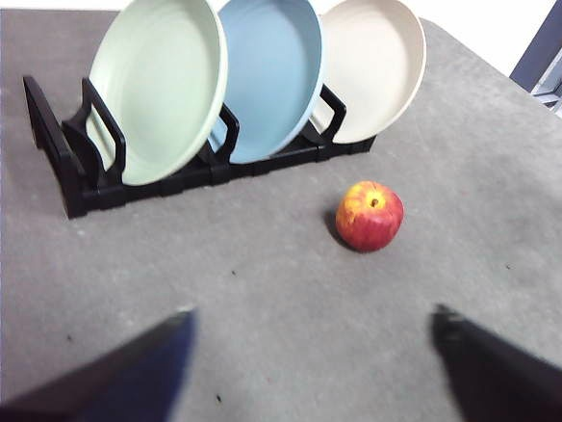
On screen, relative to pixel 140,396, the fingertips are higher.
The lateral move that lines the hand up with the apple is 5.9 centimetres to the right.
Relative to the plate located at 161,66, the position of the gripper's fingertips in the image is lower.
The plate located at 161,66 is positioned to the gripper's left.
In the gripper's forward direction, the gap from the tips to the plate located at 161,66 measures 37.3 centimetres.
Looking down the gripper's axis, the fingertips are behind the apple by 32.6 centimetres.
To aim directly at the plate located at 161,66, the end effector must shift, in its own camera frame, up.
